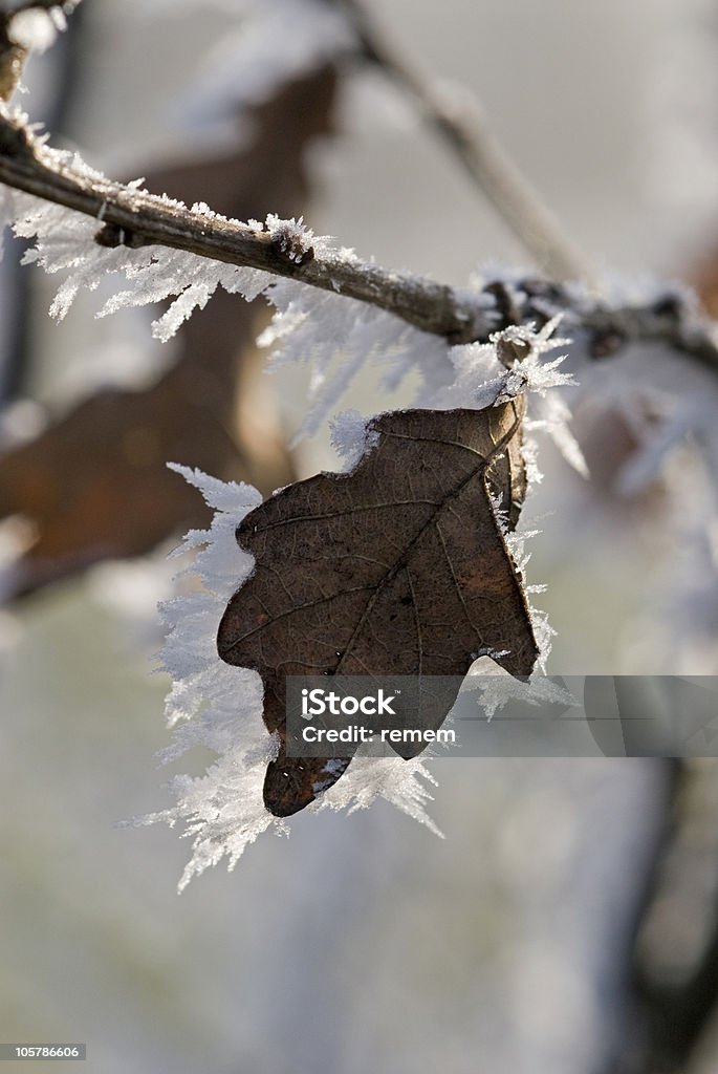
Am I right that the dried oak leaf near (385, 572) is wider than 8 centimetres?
Nope
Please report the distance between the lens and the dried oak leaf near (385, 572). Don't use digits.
Seventeen centimetres
